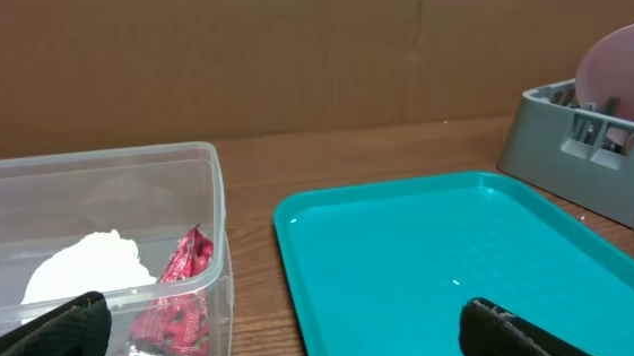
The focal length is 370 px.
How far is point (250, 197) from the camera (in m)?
0.45
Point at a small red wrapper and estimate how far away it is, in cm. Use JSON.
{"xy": [168, 324], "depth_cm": 20.3}
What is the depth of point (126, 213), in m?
0.36
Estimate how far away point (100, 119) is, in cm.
56.6
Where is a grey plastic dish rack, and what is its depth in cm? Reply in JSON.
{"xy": [558, 157], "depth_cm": 43.1}
